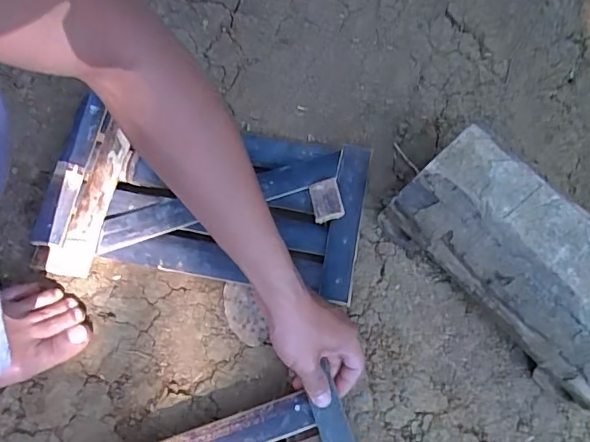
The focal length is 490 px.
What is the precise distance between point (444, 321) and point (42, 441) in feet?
1.43

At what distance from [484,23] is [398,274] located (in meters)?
0.38

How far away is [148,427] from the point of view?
0.51 m

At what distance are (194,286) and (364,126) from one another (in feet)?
0.97

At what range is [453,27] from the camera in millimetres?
679

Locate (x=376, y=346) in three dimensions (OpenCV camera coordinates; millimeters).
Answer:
(90, 138, 540)

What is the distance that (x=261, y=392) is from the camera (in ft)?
1.70

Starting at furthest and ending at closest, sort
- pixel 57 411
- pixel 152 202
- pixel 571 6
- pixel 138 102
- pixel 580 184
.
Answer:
1. pixel 571 6
2. pixel 580 184
3. pixel 152 202
4. pixel 57 411
5. pixel 138 102

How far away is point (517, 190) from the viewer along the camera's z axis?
48.0 cm

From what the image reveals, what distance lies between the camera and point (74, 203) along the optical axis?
1.861ft

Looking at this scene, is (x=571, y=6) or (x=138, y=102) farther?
(x=571, y=6)

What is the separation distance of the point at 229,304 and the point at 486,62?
1.552ft

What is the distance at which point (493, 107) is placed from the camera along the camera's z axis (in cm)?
65.2

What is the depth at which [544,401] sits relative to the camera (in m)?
0.53

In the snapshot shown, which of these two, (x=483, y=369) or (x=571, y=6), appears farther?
(x=571, y=6)

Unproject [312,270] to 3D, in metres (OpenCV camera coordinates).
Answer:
(0.019, 0.055, 0.546)

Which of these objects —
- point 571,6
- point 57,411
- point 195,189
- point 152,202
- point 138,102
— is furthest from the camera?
point 571,6

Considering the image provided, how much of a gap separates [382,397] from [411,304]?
106mm

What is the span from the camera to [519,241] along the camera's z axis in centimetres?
46.8

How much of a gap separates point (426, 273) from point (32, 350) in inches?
16.89

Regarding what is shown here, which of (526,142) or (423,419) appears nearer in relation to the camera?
(423,419)

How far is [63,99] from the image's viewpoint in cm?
64.3

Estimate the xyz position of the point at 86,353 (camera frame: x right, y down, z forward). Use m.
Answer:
(-0.222, 0.140, 0.523)
